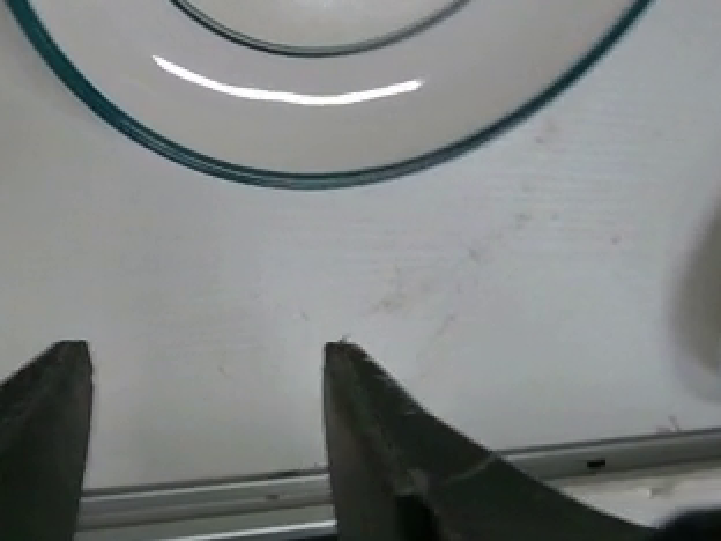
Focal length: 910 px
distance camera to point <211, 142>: 0.23 m
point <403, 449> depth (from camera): 0.10 m
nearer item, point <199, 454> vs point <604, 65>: point <604, 65>
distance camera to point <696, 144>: 0.32 m
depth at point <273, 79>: 0.24 m
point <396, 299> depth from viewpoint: 0.33 m
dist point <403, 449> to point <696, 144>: 0.26 m
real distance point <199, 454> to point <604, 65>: 0.20 m
